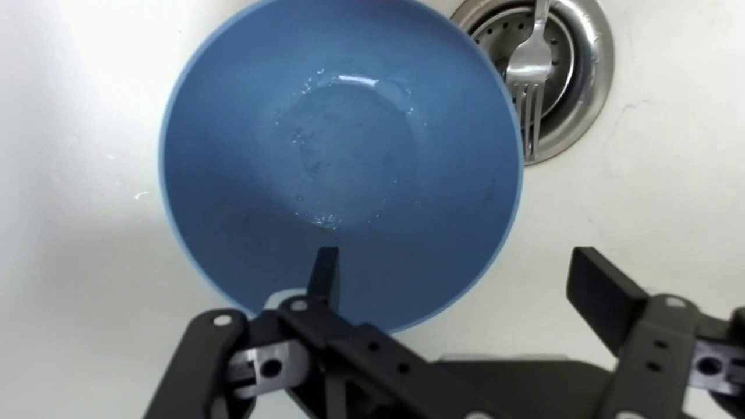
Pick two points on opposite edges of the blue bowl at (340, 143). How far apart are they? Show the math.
True span ≈ 16.7 cm
Opposite edges: (161, 165), (522, 165)
Apparent span = 522 - 161 = 361 px
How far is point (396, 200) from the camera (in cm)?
27.3
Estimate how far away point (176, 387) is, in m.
0.085
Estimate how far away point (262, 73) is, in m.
0.216
